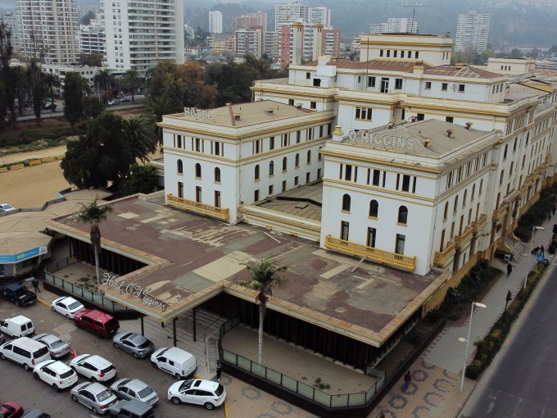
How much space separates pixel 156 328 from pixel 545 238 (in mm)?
52475

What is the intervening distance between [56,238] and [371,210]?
36648 millimetres

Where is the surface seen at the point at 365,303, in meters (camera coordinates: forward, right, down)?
(41.41, 6.66, 7.22)

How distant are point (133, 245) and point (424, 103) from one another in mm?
37093

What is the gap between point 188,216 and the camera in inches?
2389

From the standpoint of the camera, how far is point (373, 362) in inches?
1608

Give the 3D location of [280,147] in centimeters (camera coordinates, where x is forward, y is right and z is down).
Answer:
(6344, 24, -722)

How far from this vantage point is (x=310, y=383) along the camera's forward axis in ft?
127

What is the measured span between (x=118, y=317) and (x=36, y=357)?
8.83 meters

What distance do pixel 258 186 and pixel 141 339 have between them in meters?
23.5

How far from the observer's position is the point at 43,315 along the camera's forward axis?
49164mm

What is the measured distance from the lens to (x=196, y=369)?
40.9m

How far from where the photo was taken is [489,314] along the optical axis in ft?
169

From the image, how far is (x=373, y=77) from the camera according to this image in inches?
2933

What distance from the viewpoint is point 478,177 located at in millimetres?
56343

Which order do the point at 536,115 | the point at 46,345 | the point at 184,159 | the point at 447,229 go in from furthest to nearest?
the point at 536,115, the point at 184,159, the point at 447,229, the point at 46,345

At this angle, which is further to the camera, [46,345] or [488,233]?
[488,233]

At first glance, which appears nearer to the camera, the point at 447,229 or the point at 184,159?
the point at 447,229

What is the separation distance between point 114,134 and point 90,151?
418 centimetres

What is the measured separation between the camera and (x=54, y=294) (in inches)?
2092

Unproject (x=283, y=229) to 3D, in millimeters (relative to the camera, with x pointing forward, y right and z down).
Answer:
(56092, 470, 2154)

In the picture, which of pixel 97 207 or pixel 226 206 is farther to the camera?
pixel 226 206

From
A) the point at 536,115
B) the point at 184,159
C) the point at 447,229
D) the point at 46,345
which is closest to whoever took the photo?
the point at 46,345
